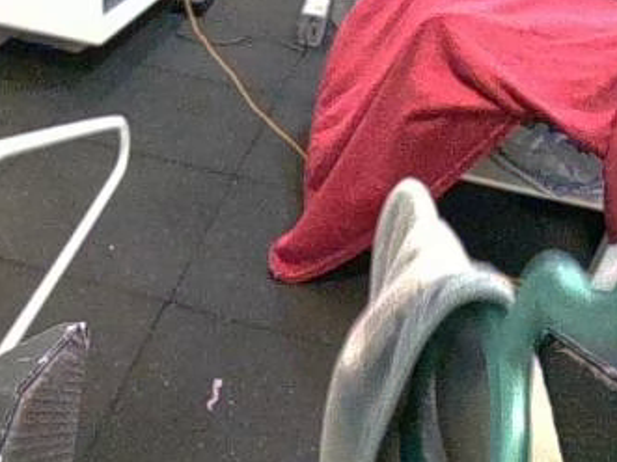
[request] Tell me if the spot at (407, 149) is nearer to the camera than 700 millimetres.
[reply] No
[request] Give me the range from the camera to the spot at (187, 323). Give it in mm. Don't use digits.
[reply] One thousand one hundred fifty-seven millimetres
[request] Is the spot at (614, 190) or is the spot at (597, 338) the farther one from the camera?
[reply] The spot at (614, 190)
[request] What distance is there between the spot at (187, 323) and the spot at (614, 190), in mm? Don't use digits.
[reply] Six hundred eighty-two millimetres
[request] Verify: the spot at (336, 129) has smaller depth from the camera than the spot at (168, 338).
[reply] No
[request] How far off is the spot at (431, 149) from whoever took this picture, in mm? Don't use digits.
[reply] One thousand one hundred sixty-two millimetres
